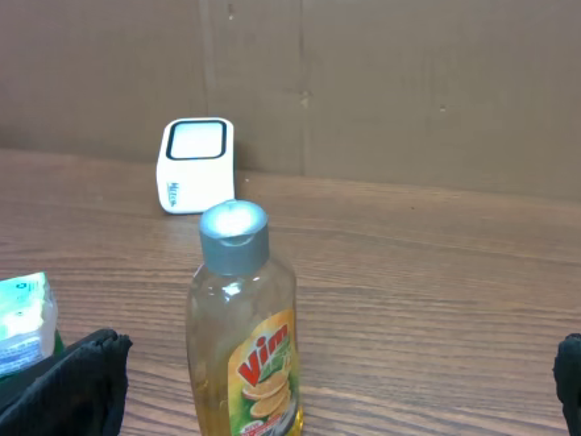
Operator: Would it be incorrect to say the bottle at (240,304) sits farther from the lens than the white barcode scanner?
Robot: yes
Operator: In a list sorted by decreasing x-coordinate, would an object exactly at the image centre come after or before the white barcode scanner?
Robot: before
Operator: Which image direction, left or right, takes a centred tool away from the white barcode scanner?
Robot: right
Operator: Scanning this photo from bottom to top, which of the bottle at (240,304) or the white barcode scanner do you reach last?
Robot: the white barcode scanner
Operator: If a point cloud filter discards everything beyond a cutoff distance, which of the white barcode scanner or the bottle at (240,304) could survive while the other is cut?
Robot: the bottle
